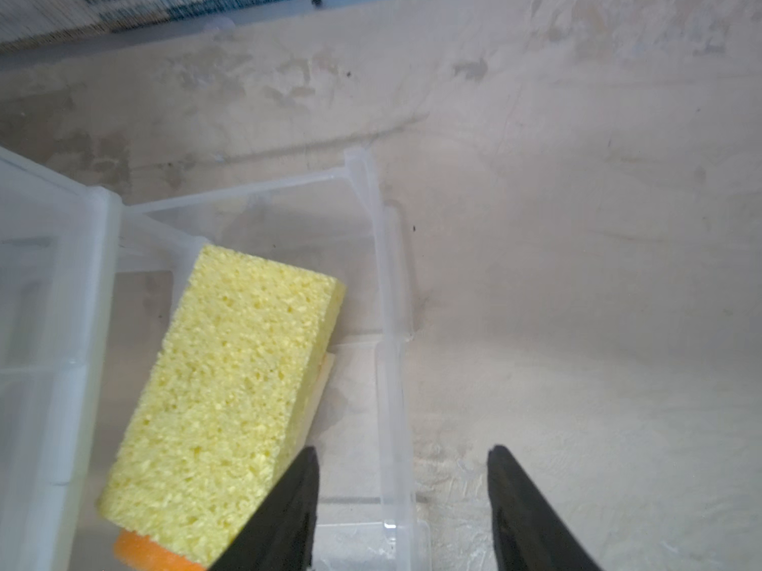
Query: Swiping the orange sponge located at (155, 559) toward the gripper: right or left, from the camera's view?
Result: right
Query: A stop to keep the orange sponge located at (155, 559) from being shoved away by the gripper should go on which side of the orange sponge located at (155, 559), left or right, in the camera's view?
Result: left
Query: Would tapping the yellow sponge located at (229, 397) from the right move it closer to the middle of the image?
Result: no
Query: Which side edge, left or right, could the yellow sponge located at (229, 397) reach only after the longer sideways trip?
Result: right
